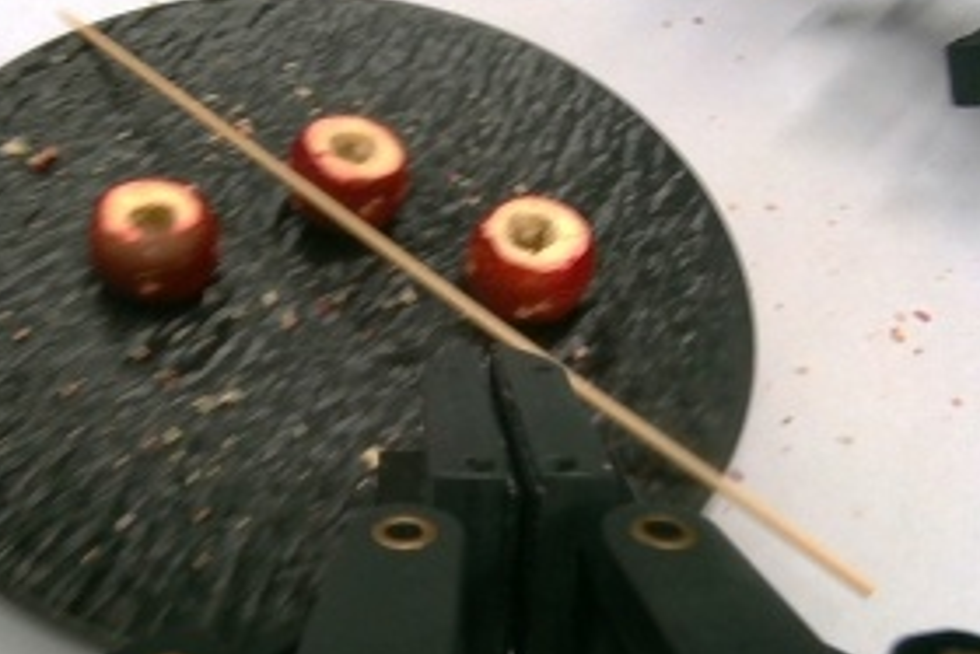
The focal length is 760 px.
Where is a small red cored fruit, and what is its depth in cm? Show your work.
Pixel: (155, 229)
Endpoints: (89, 241), (215, 241)
Span in pixels = 215 − 89 = 126 px
Real span ≈ 2.8 cm
Distance from the camera = focal length × real span ÷ span in pixels = 760 × 2.8 ÷ 126 = 16.9 cm
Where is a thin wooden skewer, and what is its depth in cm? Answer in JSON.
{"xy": [757, 505], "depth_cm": 17.9}
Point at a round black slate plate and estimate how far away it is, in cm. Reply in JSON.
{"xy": [120, 445], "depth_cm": 15.5}
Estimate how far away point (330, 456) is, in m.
0.16
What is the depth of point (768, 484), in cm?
18.3
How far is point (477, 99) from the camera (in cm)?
23.3
